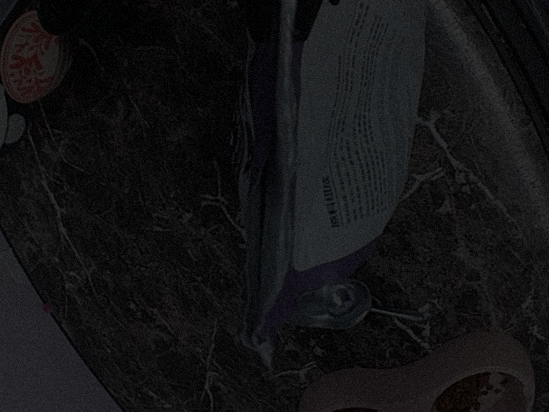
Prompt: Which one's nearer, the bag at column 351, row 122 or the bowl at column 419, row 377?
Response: the bag

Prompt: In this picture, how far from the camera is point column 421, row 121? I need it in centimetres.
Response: 35.5 centimeters

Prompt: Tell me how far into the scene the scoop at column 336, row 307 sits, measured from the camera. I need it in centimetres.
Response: 39.5 centimeters

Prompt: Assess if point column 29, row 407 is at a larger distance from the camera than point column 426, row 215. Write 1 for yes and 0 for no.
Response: 1

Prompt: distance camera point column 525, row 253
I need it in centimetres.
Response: 35.6 centimeters

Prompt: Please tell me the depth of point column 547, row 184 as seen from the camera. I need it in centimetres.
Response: 33.4 centimeters

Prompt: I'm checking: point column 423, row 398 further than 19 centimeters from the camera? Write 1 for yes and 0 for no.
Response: 1

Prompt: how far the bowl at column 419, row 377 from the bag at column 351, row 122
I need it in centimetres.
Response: 36.3 centimeters

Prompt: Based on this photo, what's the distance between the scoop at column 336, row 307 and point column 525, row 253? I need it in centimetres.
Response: 21.7 centimeters

